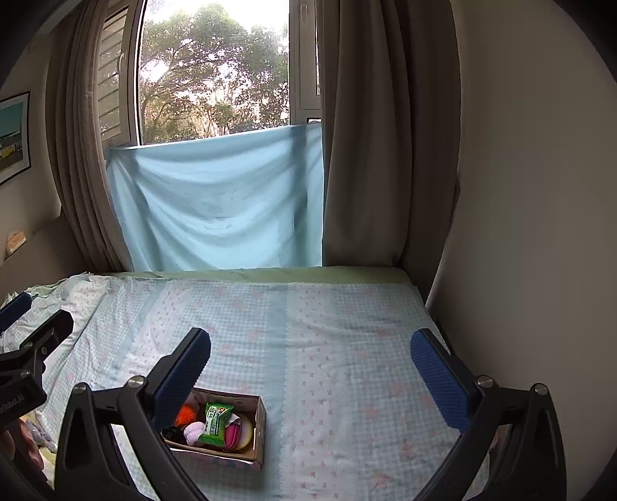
Q1. Looking at this photo, what's the depth of the point at (301, 298)?
A1. about 912 mm

Q2. How far does the point at (382, 74) lie from the point of view of this shot?
A2. about 603 mm

Q3. Estimate how far from the lens the point at (414, 434) is.
A3. about 450 mm

Q4. Report the depth value at the point at (482, 320).
A4. about 688 mm

Q5. The point at (258, 94) is how far from the point at (301, 298)?
A5. about 959 mm

